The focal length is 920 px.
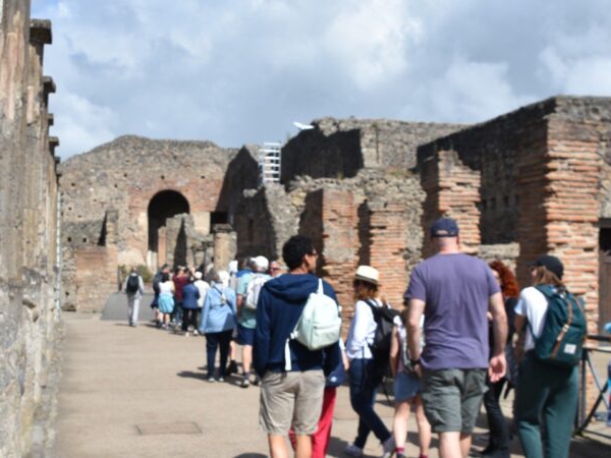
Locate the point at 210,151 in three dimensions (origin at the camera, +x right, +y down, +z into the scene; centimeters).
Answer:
(-474, -388, 4555)

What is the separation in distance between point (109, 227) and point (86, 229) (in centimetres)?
177

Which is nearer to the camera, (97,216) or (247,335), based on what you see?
(247,335)

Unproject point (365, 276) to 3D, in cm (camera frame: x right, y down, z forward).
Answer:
(47, 37, 727)

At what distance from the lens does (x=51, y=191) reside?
1279 centimetres

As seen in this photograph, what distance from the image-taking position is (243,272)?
11480 millimetres

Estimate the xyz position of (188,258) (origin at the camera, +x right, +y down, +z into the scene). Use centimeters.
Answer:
(-390, 97, 3062)

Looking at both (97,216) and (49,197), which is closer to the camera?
(49,197)

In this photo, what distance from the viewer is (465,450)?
568 centimetres

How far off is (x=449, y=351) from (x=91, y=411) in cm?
504

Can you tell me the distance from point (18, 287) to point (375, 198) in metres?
9.45

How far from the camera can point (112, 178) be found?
43562mm

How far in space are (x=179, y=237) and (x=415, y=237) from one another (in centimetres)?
1679

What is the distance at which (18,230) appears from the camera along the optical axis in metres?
4.86

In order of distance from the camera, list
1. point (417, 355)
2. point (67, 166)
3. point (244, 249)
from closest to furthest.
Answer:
point (417, 355)
point (244, 249)
point (67, 166)

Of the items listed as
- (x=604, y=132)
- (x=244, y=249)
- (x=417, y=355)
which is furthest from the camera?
(x=244, y=249)

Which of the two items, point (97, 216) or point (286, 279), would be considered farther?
point (97, 216)

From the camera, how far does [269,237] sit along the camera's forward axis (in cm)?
2155

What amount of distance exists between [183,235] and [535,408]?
29818 mm

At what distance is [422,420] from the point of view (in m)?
6.59

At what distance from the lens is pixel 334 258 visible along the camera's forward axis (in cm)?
1469

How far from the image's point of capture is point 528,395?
5.94m

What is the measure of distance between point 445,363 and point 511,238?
48.9 ft
